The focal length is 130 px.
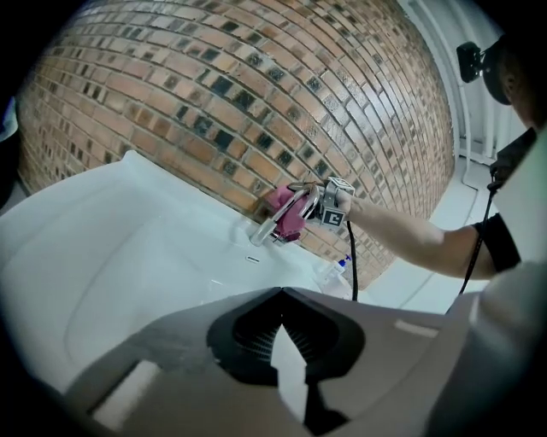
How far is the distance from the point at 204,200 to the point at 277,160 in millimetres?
262

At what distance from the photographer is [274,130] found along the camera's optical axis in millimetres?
331

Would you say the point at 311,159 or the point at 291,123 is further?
the point at 311,159

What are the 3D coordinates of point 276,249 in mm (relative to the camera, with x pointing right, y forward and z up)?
(3, 481, -110)

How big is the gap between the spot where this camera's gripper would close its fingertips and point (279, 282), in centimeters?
32.5

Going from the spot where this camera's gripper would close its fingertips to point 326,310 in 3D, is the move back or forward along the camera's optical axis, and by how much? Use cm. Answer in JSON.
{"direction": "back", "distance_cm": 4.8}

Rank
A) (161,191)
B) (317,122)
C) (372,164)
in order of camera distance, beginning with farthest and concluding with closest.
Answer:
(372,164)
(317,122)
(161,191)

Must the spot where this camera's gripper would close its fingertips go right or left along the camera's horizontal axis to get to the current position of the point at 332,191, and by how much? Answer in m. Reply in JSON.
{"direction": "right", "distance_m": 0.149}

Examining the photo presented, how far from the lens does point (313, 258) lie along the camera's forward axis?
60.7cm

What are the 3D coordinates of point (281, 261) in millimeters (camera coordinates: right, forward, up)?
(21, 461, -150)

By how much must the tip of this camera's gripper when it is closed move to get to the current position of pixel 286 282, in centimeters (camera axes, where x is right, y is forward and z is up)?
(3.0, 30.6, -16.0)

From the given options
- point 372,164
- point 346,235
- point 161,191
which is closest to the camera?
point 161,191

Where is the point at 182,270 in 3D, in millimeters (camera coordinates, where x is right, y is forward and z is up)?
(-202, 235, -109)

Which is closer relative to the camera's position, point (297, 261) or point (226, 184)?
point (226, 184)

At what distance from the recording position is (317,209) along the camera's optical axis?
1.137ft

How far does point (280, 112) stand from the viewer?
1.000ft

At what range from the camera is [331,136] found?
36.7 centimetres

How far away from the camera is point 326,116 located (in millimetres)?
328

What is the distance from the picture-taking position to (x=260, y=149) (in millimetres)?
355

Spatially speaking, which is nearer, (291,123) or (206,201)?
(291,123)

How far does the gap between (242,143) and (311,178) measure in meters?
0.256

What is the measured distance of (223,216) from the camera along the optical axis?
1.315 ft

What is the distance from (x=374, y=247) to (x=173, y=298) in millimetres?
1008

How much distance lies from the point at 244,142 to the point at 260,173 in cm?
10.7

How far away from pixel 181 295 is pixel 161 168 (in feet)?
1.245

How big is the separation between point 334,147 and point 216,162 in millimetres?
389

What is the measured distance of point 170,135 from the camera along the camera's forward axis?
0.271 meters
